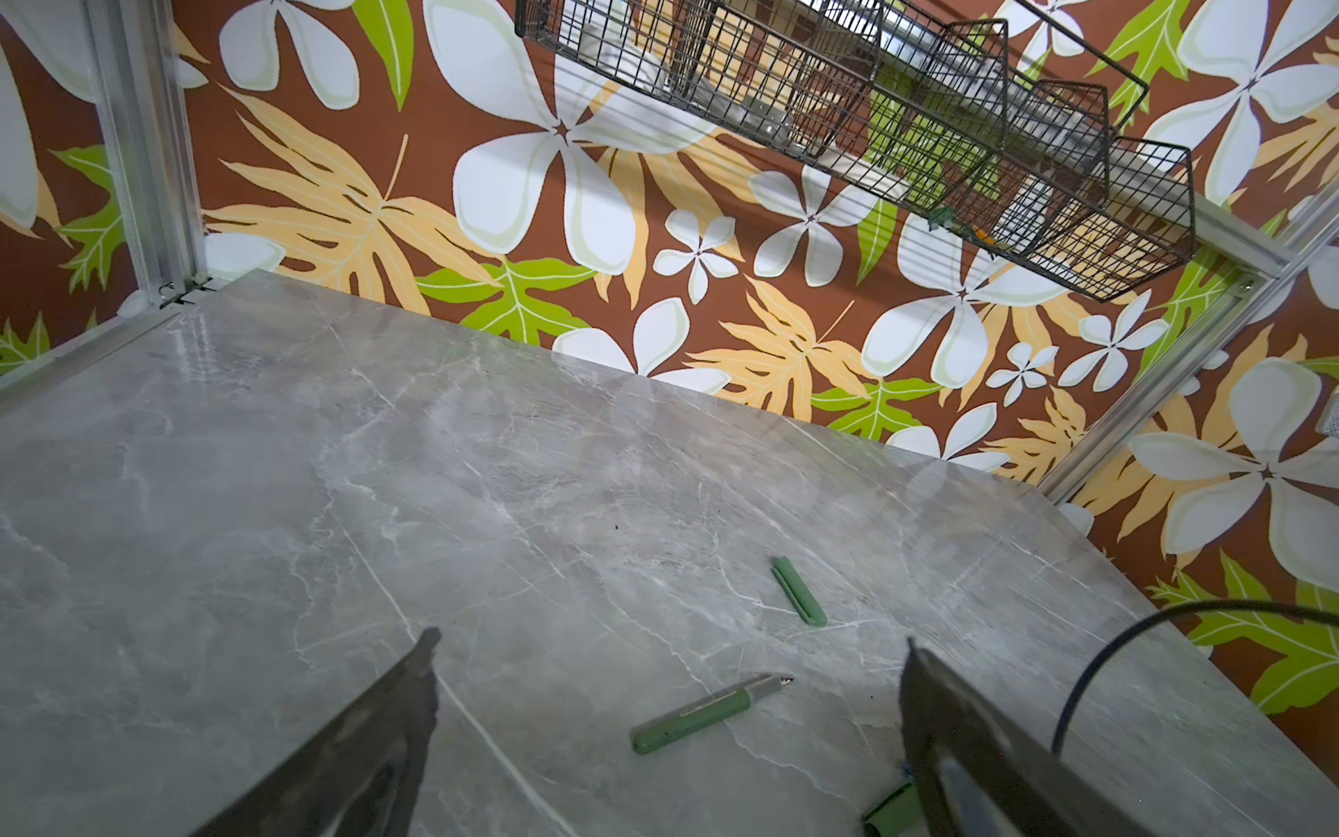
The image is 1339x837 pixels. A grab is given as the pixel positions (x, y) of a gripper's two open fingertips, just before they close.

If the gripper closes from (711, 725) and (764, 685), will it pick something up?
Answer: No

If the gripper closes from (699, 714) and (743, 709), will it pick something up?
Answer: No

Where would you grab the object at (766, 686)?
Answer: [[709, 685], [734, 740]]

